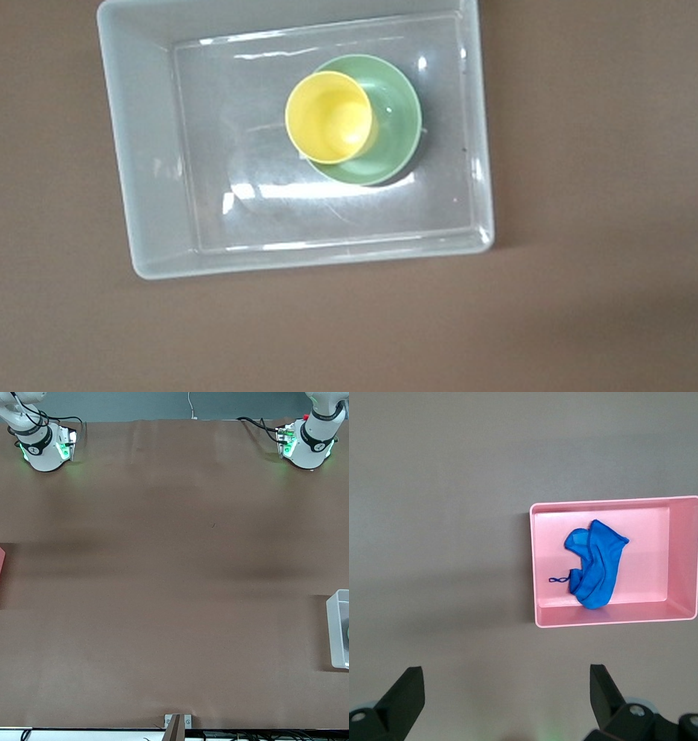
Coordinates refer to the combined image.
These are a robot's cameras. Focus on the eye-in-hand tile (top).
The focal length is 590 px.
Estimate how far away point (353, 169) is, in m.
0.540
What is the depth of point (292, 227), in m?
0.608
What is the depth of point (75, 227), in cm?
62.2
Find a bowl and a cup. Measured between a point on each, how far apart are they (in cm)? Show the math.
Bowl: at (395, 133), depth ≈ 54.1 cm
Cup: at (330, 115), depth ≈ 51.8 cm
Offset across the image ≈ 5.7 cm
Depth offset = 54.1 - 51.8 = 2.3 cm
Total distance = √(offset across the image² + depth offset²) = √(5.7² + 2.3²) = 6.1 cm
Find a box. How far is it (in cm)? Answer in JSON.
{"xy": [142, 133], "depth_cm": 54.3}
